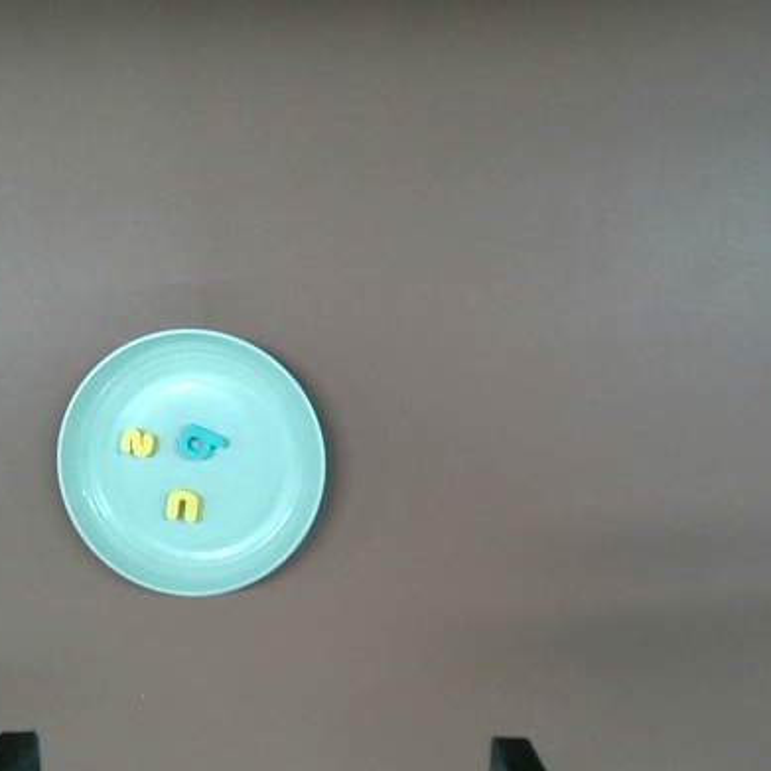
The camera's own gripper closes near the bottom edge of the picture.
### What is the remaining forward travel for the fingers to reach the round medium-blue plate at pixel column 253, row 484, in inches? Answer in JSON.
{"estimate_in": 16.8}

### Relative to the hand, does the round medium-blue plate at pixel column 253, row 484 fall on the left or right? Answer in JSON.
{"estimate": "left"}

